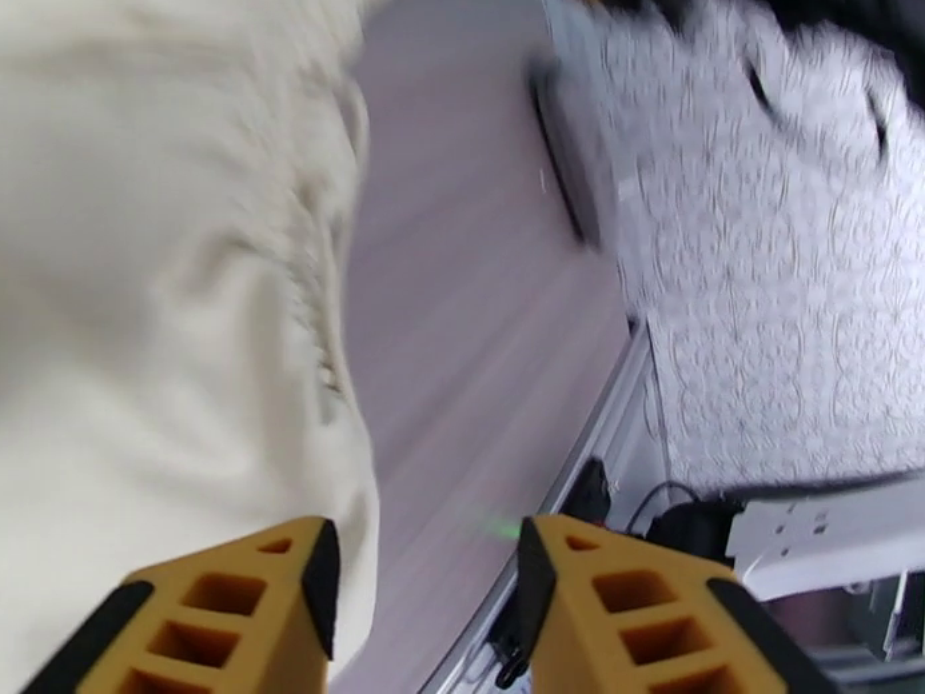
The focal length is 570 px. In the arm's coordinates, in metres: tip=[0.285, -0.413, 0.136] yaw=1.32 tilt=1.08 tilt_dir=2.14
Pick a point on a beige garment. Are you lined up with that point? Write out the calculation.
Beige garment: pixel (112, 118)
Going straight down, the gripper lands at: (128, 469)
Offset right in the picture: about -0.022 m
Offset up in the picture: about 0.120 m
Picture right, in the arm's axes = (cos(yaw), sin(yaw)) = (cos(1.32), sin(1.32)) = (0.248, 0.969)
Picture up, in the arm's axes = (-sin(yaw), cos(yaw)) = (-0.969, 0.248)
Move = offset right * picture right + offset up * picture up = -0.022 * (0.248, 0.969) + 0.120 * (-0.969, 0.248) = (-0.122, 0.008) m
Goal = tip + move = (0.285, -0.413) + (-0.122, 0.008) = (0.163, -0.405) m
Length of the move = sqrt((-0.122)^2 + 0.008^2) = 0.122 m
Lined up (within 0.02 m)? 0.122 >= 0.02, so no
